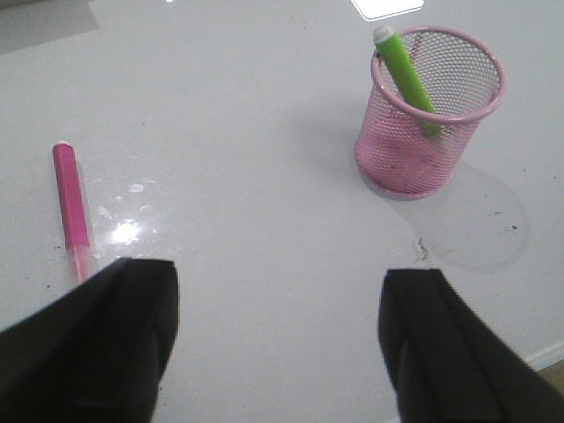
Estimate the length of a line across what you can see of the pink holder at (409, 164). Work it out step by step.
Real size ≈ 12.7 cm
Edge pixels: (369, 180), (465, 35)
Size in the image = √((465 − 369)² + (180 − 35)²) = 174 px
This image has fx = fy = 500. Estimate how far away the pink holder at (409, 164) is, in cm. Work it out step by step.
Distance = focal length × real size / size in the image = 500 × 12.7 / 174 = 36.5 cm
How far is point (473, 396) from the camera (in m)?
0.07
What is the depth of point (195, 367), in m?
0.32
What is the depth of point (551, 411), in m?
0.07
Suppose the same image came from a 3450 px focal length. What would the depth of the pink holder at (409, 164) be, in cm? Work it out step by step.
Distance = focal length × real size / size in the image = 3450 × 12.7 / 174 = 251.8 cm
